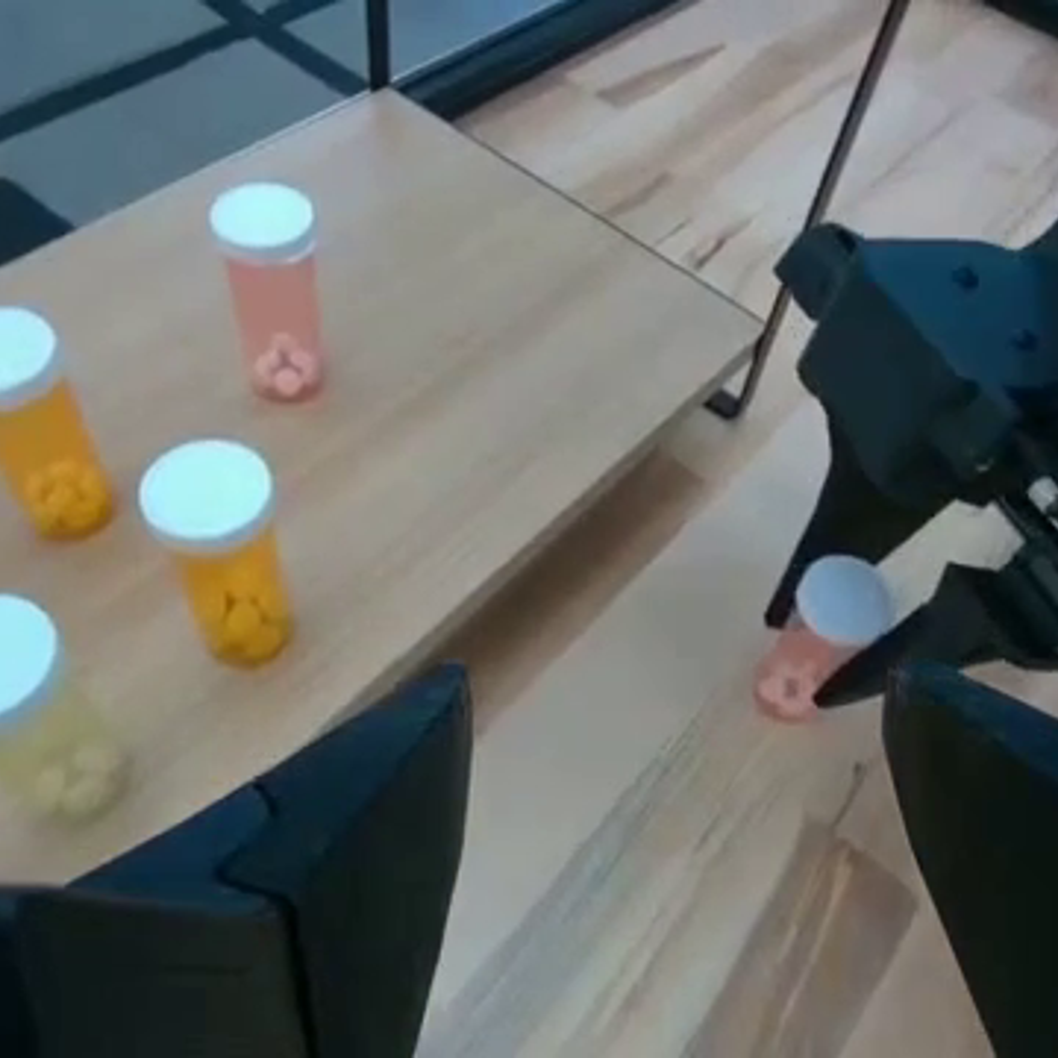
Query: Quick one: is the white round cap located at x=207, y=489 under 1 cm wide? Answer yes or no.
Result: no
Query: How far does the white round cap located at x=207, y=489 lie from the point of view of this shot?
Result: Maybe 0.198 m.
